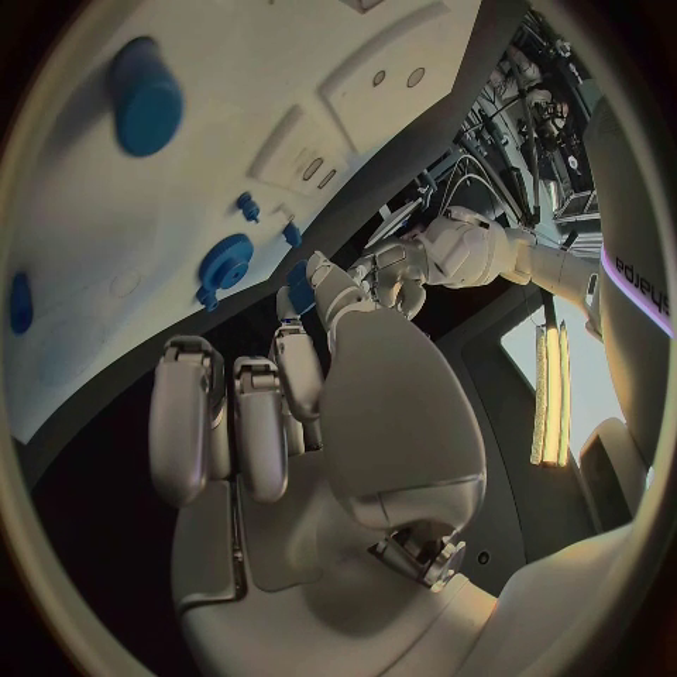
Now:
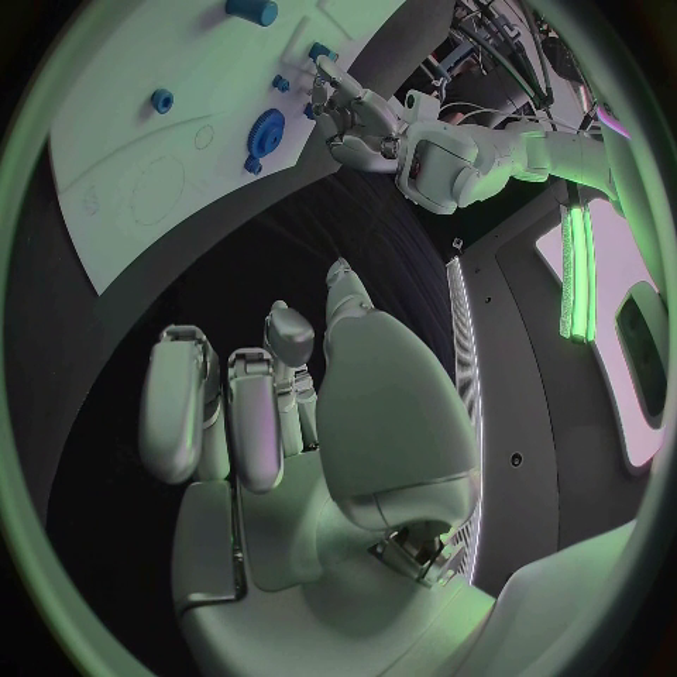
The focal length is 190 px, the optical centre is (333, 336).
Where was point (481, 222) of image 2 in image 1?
[449, 318]
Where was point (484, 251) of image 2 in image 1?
[451, 347]
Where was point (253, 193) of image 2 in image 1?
[211, 311]
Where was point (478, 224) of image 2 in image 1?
[446, 321]
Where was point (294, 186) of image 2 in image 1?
[265, 292]
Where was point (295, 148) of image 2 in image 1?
[268, 264]
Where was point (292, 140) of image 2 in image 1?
[265, 258]
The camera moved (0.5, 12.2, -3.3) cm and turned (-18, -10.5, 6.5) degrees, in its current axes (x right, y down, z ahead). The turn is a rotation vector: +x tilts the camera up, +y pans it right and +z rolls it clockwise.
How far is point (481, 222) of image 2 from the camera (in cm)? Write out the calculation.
Same point in image 1: (449, 318)
Lens distortion: too large to triangulate
Estimated depth ≈ 184.0 cm
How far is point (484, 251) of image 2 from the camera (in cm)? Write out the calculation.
Same point in image 1: (451, 347)
Lens distortion: too large to triangulate
Estimated depth ≈ 177.9 cm
